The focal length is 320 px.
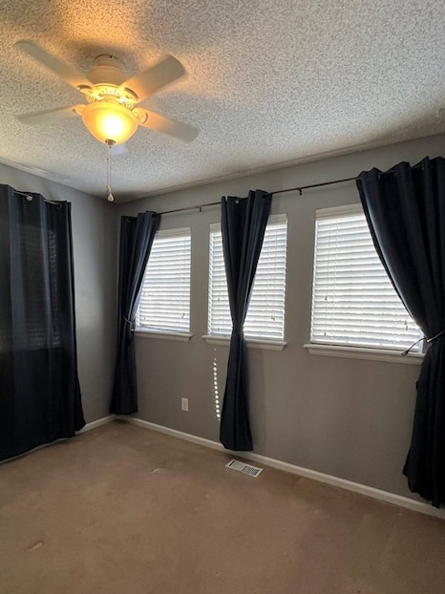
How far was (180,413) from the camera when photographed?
10.5 ft

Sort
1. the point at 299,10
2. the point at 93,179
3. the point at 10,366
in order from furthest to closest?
the point at 93,179 → the point at 10,366 → the point at 299,10

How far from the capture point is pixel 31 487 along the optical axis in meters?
2.16

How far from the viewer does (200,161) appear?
8.91 feet

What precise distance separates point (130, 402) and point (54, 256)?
1.70 metres

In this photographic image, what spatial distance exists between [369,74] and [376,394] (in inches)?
75.6

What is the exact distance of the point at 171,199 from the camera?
11.1 ft

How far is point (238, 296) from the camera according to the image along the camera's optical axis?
283 cm

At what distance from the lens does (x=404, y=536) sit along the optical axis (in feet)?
6.39

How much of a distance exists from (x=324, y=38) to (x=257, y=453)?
2.76 metres

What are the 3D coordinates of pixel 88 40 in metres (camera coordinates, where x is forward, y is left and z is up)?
(1.44, 0.58, 1.06)

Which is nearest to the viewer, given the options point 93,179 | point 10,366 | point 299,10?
point 299,10

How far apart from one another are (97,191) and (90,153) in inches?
36.4

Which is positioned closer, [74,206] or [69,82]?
[69,82]

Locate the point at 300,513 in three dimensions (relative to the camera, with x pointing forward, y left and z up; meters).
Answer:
(2.10, -0.51, -1.47)

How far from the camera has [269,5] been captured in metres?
1.35

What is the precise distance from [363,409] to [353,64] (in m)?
2.08

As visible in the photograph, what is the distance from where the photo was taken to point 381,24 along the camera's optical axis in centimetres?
147

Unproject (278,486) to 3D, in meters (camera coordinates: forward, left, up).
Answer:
(2.41, -0.42, -1.47)

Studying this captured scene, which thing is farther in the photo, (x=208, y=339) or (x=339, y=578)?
(x=208, y=339)

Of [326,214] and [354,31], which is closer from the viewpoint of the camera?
[354,31]

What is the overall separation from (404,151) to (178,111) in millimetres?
1544

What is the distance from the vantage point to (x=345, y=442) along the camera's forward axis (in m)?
2.47
